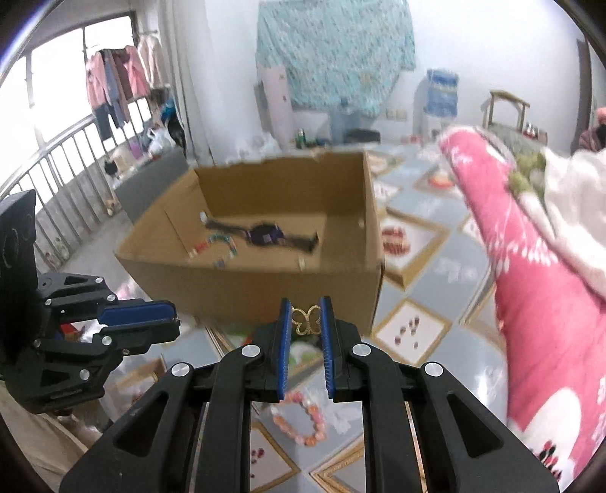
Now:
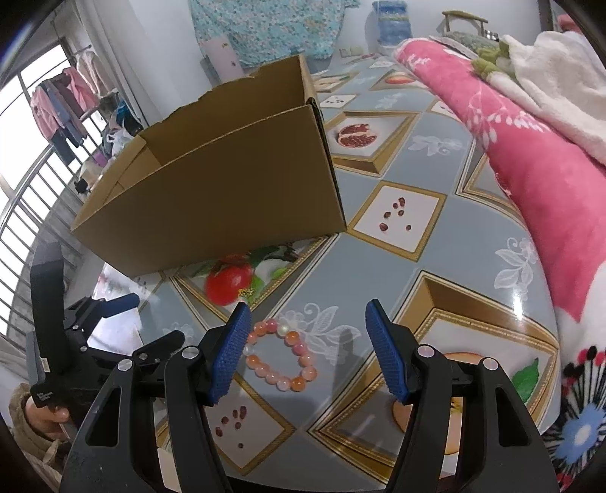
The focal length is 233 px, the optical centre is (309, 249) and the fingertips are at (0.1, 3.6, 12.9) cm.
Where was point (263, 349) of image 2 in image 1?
[288, 413]
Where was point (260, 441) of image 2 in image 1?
[270, 475]
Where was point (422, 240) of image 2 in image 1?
[423, 358]
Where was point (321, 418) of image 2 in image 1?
[321, 465]
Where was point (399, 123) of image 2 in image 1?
[431, 238]
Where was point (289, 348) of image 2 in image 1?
[308, 415]
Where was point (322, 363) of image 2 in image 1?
[331, 430]
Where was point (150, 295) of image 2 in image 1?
[182, 337]
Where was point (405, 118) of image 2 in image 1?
[437, 233]
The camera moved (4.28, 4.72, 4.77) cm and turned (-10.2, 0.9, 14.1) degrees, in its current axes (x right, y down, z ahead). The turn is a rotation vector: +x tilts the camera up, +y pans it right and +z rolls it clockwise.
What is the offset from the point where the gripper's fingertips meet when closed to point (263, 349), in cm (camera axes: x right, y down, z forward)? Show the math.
Match in image 1: (288, 413)
Lens distortion: too large to triangulate
Depth ≈ 15.3 cm
Right of the camera ≈ -3.3 cm
Down from the camera ≈ 7.2 cm
From the fingertips = (right, down, depth) - fingertips = (-3.3, 7.2, 15.3) - (0.1, 3.6, 12.9) = (-3.4, 3.6, 2.4) cm
Would the fingertips close on that exact spot? no
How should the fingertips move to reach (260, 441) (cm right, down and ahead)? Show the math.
Match in image 1: (270, 475)
Lens distortion: too large to triangulate
Depth ≈ 11.5 cm
Right of the camera ≈ -3.3 cm
Down from the camera ≈ 13.0 cm
From the fingertips = (right, down, depth) - fingertips = (-3.3, 13.0, 11.5) - (0.1, 3.6, 12.9) = (-3.4, 9.4, -1.4) cm
Would the fingertips close on that exact spot? no
